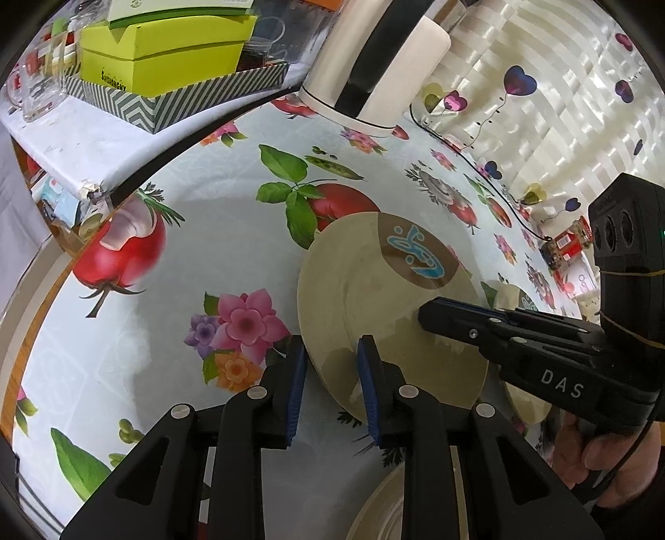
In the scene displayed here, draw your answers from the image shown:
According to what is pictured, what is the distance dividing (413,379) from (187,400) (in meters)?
0.12

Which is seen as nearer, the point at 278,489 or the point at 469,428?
the point at 469,428

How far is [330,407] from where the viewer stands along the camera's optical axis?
0.12 meters

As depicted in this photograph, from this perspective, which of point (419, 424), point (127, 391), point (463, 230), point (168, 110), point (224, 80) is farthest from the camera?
point (463, 230)

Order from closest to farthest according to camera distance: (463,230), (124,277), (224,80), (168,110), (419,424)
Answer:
(419,424) → (124,277) → (168,110) → (224,80) → (463,230)

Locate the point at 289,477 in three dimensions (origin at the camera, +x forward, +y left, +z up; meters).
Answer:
(0.094, 0.020, -0.095)

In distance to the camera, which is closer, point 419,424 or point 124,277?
point 419,424

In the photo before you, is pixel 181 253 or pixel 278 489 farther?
pixel 181 253

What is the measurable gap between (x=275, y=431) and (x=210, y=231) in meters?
0.12

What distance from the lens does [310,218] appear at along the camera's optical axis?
17.3cm

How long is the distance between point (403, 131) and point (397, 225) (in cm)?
27.5

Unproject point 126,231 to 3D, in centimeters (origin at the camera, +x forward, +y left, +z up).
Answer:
(11.4, 12.0, 2.8)

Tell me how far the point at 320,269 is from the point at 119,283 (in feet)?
0.37

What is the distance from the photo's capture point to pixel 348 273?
0.479ft

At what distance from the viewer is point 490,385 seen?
6.72 inches

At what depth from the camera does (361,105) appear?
0.24 metres

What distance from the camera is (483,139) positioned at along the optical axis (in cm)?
39.0

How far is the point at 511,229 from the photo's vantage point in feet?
1.19

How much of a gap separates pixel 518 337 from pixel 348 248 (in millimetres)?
104

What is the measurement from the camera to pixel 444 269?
7.15 inches

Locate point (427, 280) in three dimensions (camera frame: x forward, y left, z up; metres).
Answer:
(0.175, -0.070, -0.001)

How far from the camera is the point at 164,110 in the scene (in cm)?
14.6

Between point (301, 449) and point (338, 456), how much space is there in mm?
20
